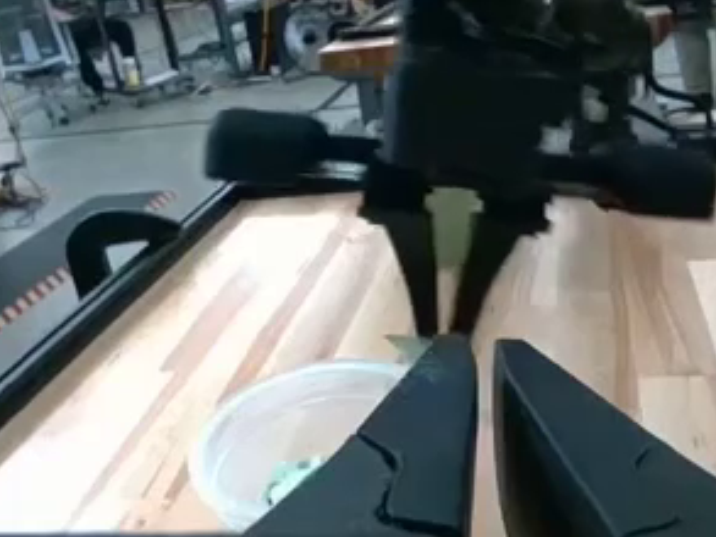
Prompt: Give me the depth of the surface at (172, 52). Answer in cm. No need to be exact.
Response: 497

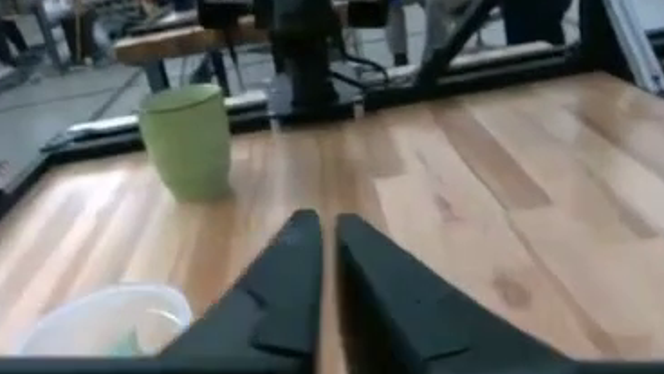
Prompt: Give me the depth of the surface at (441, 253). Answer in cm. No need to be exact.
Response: 44

